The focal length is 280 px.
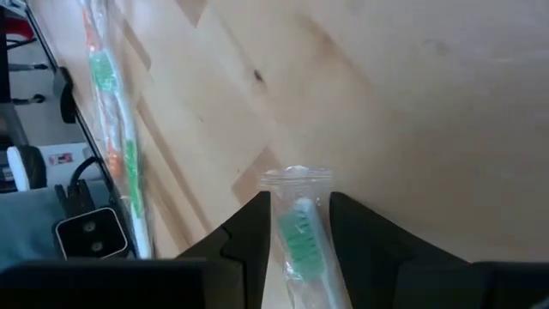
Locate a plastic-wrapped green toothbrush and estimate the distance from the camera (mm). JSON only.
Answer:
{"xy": [299, 236], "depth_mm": 117}

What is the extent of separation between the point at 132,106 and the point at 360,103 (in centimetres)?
17.4

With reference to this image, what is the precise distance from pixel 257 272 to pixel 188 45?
0.399ft

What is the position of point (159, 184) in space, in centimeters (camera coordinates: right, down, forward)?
(-8.2, 2.1, 19.9)

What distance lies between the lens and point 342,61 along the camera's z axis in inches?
3.69

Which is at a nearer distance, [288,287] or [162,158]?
[288,287]

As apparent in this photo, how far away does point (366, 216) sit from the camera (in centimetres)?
8.1

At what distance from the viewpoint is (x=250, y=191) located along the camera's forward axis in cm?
13.6

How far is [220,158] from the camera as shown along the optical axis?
0.483 ft

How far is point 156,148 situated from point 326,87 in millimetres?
137

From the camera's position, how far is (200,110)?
5.94 inches

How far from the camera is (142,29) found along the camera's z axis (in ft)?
0.570

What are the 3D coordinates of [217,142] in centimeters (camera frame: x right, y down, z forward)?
(-3.0, -0.7, 14.6)

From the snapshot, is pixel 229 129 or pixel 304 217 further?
pixel 229 129

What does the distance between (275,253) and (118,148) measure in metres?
0.176

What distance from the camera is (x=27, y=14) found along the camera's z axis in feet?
1.103

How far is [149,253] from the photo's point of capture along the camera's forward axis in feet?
0.731

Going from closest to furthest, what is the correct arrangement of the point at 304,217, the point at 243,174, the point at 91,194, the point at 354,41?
the point at 354,41
the point at 304,217
the point at 243,174
the point at 91,194
